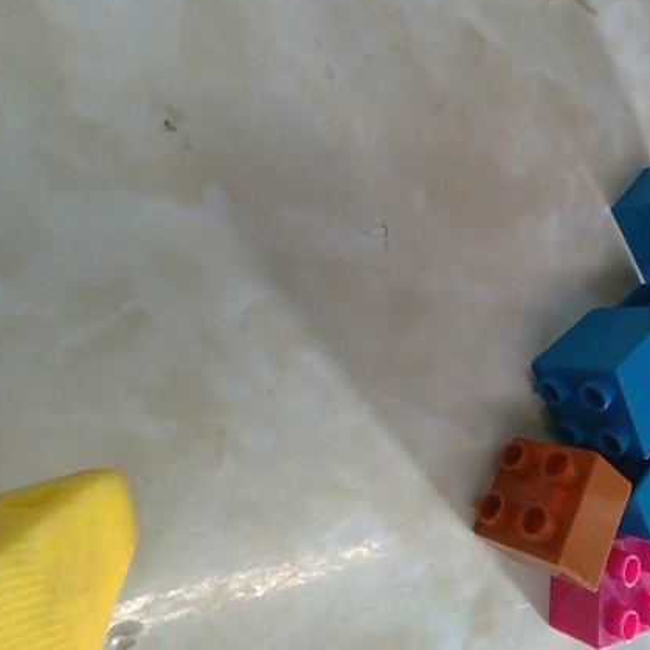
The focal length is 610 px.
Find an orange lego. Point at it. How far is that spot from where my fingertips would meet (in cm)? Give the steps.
Where the fingertips would meet: at (420, 505), depth ≈ 9.4 cm
Orange lego: at (551, 509), depth ≈ 16.3 cm
Forward = object depth − fingertip depth = 16.3 − 9.4 = 6.9 cm
Right of the fingertips ≈ 3.6 cm
Down from the fingertips ≈ 2.7 cm
Straight-line distance = √(forward² + right² + down²) = √(6.9² + 3.6² + 2.7²) = 8.2 cm
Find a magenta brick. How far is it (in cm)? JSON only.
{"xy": [602, 618], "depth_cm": 18.3}
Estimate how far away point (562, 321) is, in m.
0.207
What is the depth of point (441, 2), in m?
0.181
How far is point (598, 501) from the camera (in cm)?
16.3
